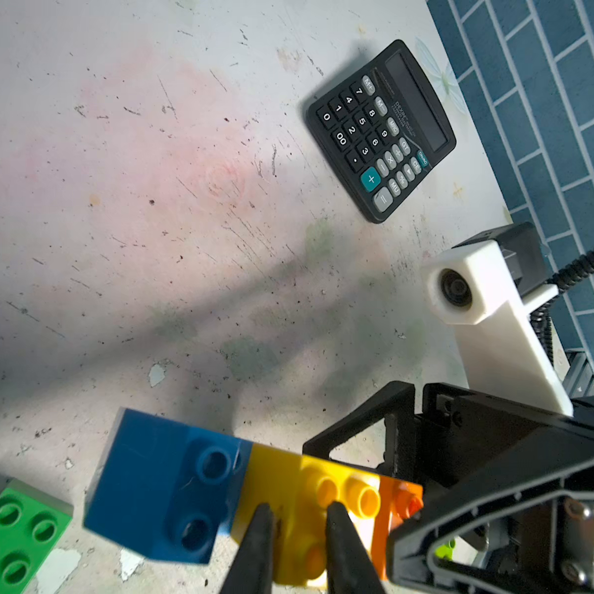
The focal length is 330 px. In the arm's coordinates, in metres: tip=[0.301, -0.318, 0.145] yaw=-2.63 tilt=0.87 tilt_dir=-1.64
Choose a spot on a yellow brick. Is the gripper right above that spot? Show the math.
Yellow brick: at (289, 481)
Spot straight below the gripper: (300, 507)
Error right in the picture ~ -0.005 m
Error up in the picture ~ 0.007 m
Picture right, in the arm's axes = (cos(yaw), sin(yaw)) = (cos(-2.63), sin(-2.63)) = (-0.872, -0.490)
Picture up, in the arm's axes = (-sin(yaw), cos(yaw)) = (0.490, -0.872)
Move = error right * picture right + error up * picture up = -0.005 * (-0.872, -0.490) + 0.007 * (0.490, -0.872) = (0.008, -0.004) m
Target = tip + move = (0.301, -0.318) + (0.008, -0.004) = (0.309, -0.322) m
Distance to move = sqrt(0.008**2 + (-0.004)**2) = 0.009 m
Lined up (within 0.02 m)? 0.009 < 0.02, so yes
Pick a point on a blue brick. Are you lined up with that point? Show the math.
Blue brick: at (164, 504)
Spot straight below the gripper: (300, 507)
Error right in the picture ~ -0.034 m
Error up in the picture ~ 0.003 m
Picture right, in the arm's axes = (cos(yaw), sin(yaw)) = (cos(-2.63), sin(-2.63)) = (-0.872, -0.490)
Picture up, in the arm's axes = (-sin(yaw), cos(yaw)) = (0.490, -0.872)
Move = error right * picture right + error up * picture up = -0.034 * (-0.872, -0.490) + 0.003 * (0.490, -0.872) = (0.031, 0.014) m
Target = tip + move = (0.301, -0.318) + (0.031, 0.014) = (0.332, -0.304) m
Distance to move = sqrt(0.031**2 + 0.014**2) = 0.034 m
Lined up (within 0.02 m)? 0.034 >= 0.02, so no
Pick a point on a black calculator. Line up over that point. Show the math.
Black calculator: at (378, 124)
Spot straight below the gripper: (300, 507)
Error right in the picture ~ 0.160 m
Error up in the picture ~ 0.275 m
Picture right, in the arm's axes = (cos(yaw), sin(yaw)) = (cos(-2.63), sin(-2.63)) = (-0.872, -0.490)
Picture up, in the arm's axes = (-sin(yaw), cos(yaw)) = (0.490, -0.872)
Move = error right * picture right + error up * picture up = 0.160 * (-0.872, -0.490) + 0.275 * (0.490, -0.872) = (-0.005, -0.318) m
Target = tip + move = (0.301, -0.318) + (-0.005, -0.318) = (0.296, -0.636) m
Distance to move = sqrt((-0.005)**2 + (-0.318)**2) = 0.318 m
Lined up before the move (within 0.02 m)? 0.318 >= 0.02, so no
